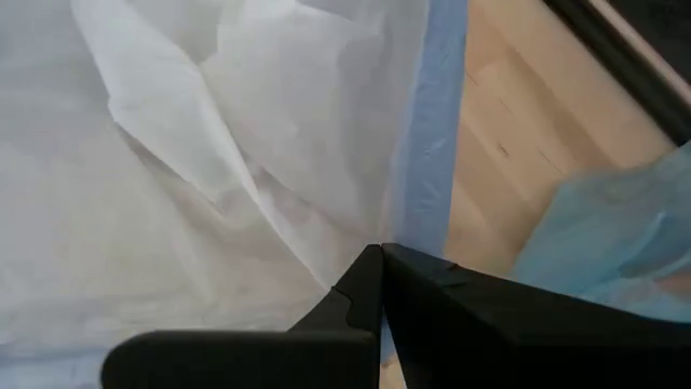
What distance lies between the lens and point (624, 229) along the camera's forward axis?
1.046ft

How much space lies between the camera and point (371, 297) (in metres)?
0.069

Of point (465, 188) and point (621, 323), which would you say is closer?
point (621, 323)

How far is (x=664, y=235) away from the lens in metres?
0.308

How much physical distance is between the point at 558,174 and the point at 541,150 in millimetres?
29

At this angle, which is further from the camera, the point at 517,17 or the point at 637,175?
the point at 517,17

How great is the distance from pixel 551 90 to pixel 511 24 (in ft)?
0.278

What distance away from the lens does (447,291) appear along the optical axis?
0.216ft

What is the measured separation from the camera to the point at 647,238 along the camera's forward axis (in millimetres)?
310

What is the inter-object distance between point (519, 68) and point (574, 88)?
2.24 inches

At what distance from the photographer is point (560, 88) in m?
0.355

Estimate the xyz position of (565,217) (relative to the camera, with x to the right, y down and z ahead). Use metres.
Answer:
(0.214, 0.021, 0.340)

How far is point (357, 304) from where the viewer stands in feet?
0.217

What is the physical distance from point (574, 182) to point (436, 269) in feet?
1.095

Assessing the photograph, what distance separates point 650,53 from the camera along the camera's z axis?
334mm

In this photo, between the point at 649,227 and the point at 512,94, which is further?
the point at 512,94

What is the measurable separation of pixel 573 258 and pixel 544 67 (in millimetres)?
196

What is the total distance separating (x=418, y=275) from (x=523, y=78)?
36.2 centimetres

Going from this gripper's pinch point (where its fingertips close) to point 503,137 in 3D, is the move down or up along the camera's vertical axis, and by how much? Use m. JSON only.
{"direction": "up", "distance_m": 0.080}

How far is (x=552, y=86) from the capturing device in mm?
357

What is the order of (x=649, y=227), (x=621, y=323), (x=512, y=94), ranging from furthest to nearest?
(x=512, y=94) > (x=649, y=227) > (x=621, y=323)

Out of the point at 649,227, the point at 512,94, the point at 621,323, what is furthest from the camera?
the point at 512,94

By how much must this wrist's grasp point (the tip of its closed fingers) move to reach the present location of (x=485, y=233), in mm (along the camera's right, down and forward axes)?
(132, 20, 250)

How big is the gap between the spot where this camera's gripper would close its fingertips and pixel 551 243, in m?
0.297

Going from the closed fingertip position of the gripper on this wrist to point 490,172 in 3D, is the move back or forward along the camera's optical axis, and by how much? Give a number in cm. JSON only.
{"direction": "forward", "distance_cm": 25.5}

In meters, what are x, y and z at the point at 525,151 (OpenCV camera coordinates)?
(0.183, -0.046, 0.357)

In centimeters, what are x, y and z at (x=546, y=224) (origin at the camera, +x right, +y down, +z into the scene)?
(19.8, 2.7, 34.4)
